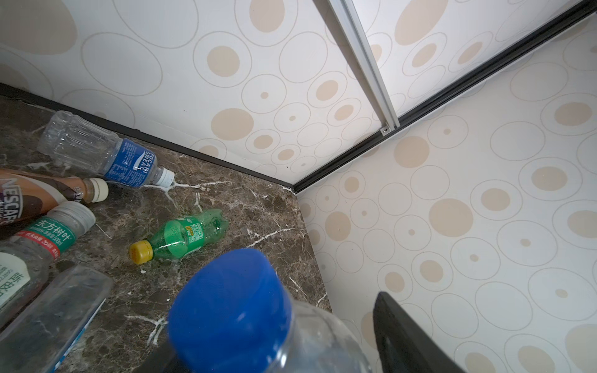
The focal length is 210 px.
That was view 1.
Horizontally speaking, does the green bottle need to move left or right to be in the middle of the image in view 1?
Right.
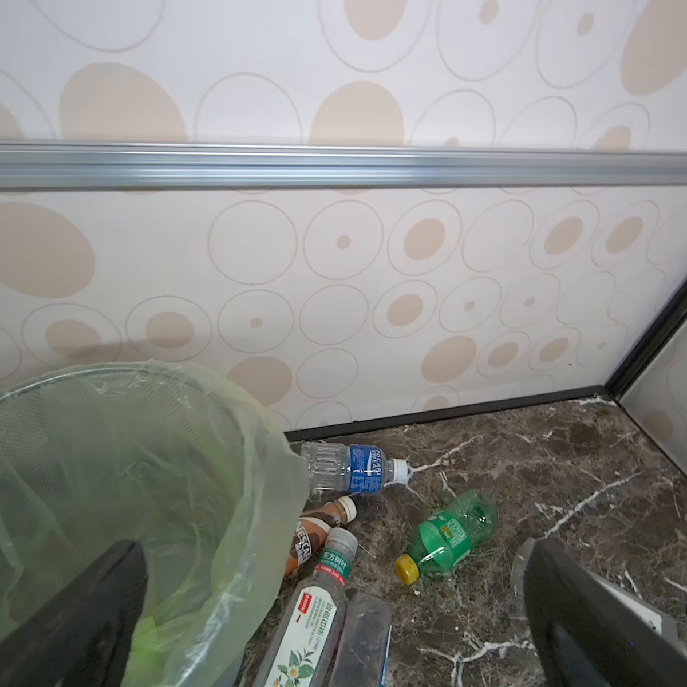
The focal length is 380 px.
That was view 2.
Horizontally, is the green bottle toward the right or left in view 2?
Right.
